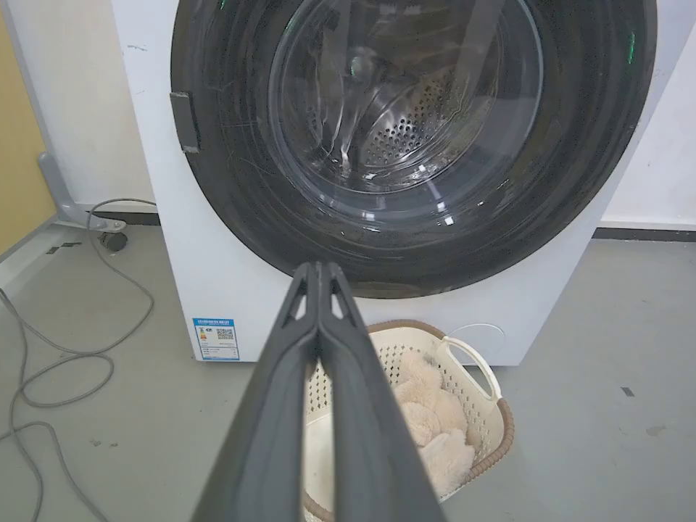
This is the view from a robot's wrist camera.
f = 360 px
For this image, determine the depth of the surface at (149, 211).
Roughly 104 cm
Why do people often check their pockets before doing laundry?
They check so that things like tissues, coins or keys don't get washed with the clothes.
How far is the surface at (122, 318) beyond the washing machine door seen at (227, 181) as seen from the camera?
Roughly 35 cm
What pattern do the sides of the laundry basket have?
Rows of small holes
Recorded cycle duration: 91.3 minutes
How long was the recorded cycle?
The recorded cycle lasted 91.3 minutes.
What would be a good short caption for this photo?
Gripper facing a front-loading washing machine
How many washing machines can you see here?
There is one washing machine.
